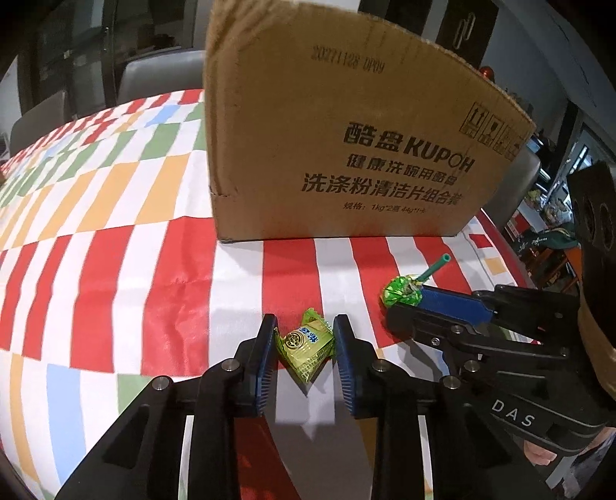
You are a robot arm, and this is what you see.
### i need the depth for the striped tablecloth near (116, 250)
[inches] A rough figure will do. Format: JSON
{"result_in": 5}

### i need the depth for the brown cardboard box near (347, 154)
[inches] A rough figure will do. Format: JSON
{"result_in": 5}

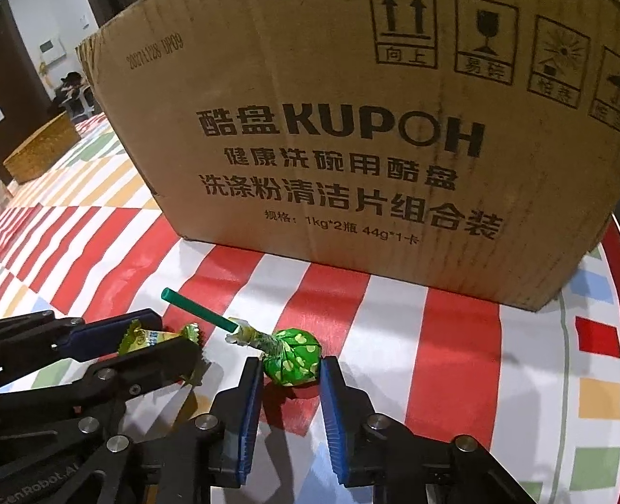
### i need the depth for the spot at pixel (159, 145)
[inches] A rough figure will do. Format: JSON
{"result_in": 5}

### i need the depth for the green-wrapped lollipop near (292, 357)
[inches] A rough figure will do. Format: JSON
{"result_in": 5}

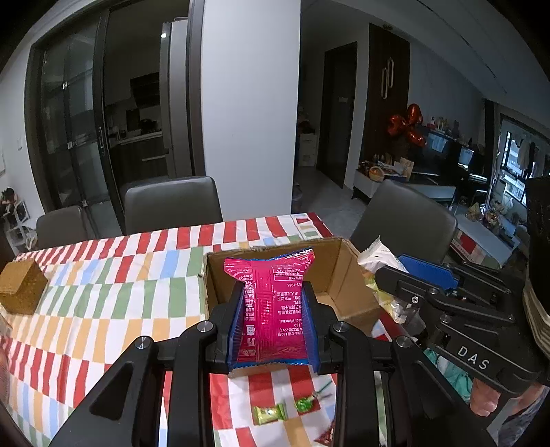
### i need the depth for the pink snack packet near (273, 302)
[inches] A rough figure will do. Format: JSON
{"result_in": 4}

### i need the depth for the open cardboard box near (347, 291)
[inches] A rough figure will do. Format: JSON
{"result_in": 14}

